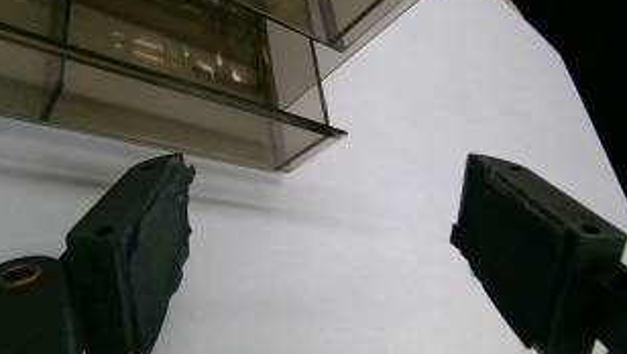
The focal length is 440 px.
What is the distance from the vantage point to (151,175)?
81 millimetres

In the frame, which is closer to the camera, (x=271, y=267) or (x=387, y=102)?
(x=271, y=267)

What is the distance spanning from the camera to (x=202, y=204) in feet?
0.432

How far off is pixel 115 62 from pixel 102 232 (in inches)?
1.70

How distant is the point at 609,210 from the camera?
434mm

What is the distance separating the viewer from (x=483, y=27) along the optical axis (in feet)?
1.288

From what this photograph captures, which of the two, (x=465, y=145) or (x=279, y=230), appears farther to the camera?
(x=465, y=145)

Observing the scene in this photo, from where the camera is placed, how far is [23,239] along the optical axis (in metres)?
0.096

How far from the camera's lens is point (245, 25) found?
17.1 centimetres

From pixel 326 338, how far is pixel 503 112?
10.32 inches

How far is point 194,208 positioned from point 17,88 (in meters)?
0.055

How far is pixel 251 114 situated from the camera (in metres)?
0.120

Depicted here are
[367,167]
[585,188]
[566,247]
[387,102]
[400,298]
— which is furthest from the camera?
[585,188]

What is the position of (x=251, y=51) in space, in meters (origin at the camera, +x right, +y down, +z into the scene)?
(-0.024, -0.048, 0.168)

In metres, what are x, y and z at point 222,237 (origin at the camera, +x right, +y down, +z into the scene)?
(-0.027, 0.018, 0.132)

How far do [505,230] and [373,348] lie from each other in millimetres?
88

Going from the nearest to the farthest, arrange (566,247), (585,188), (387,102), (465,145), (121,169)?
1. (566,247)
2. (121,169)
3. (387,102)
4. (465,145)
5. (585,188)

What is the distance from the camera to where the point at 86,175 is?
11.1 centimetres

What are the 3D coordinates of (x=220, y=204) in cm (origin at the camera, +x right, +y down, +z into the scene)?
(-2.9, 0.9, 13.6)

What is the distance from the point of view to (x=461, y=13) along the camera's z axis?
0.370 meters

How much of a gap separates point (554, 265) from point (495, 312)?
6.52 inches

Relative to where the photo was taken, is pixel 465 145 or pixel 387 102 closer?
pixel 387 102

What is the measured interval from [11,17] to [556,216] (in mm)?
134
